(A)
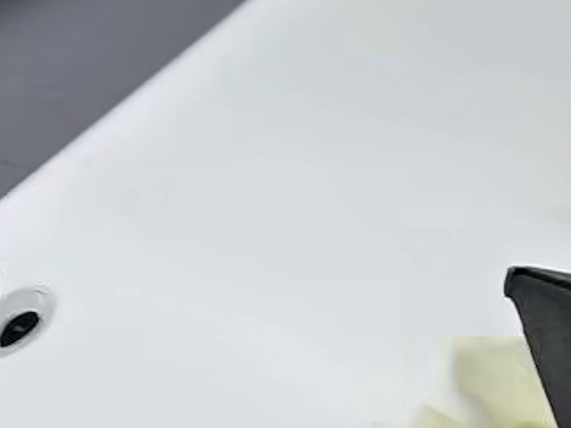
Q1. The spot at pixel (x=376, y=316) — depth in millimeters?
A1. 310 mm

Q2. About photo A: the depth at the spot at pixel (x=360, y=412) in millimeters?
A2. 263 mm

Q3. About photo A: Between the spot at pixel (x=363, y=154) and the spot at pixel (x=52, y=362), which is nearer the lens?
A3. The spot at pixel (x=52, y=362)

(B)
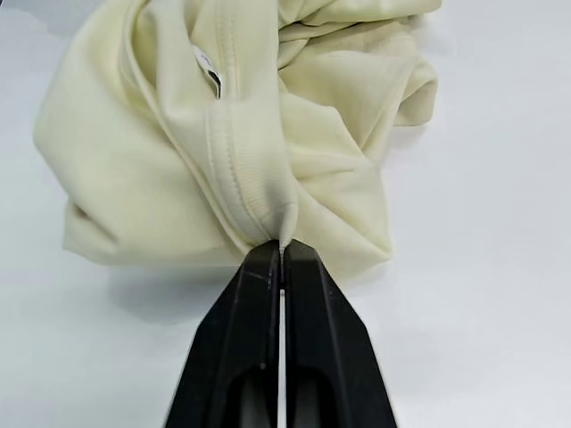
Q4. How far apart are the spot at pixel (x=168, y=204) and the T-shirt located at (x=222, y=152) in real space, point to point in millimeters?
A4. 31 mm

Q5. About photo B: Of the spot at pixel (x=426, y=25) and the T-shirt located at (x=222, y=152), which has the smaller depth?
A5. The T-shirt located at (x=222, y=152)

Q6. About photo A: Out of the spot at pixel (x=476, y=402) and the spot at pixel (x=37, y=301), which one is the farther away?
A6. The spot at pixel (x=37, y=301)

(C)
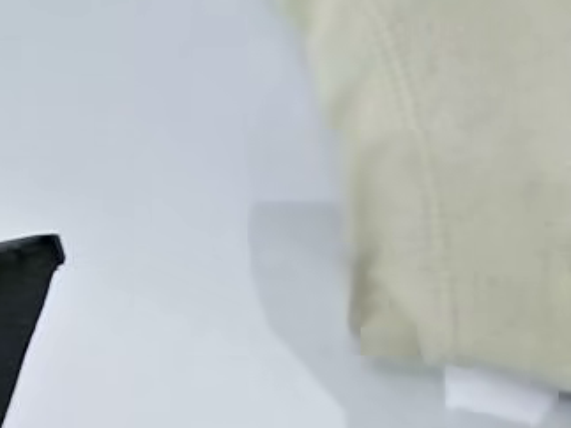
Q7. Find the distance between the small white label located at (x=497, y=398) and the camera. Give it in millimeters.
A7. 110 mm

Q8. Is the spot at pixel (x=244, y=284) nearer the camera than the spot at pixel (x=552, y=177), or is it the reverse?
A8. The spot at pixel (x=552, y=177)

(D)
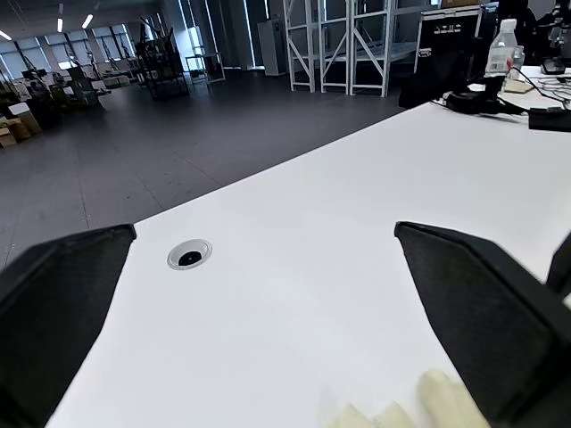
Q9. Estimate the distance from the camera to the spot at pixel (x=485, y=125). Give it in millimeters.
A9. 701 mm

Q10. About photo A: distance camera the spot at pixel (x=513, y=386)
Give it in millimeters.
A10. 250 mm

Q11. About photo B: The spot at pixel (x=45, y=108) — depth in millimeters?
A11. 103 mm

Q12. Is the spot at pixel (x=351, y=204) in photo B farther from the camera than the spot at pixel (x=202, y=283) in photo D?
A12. No

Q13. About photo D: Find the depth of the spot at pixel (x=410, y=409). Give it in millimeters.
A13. 211 mm

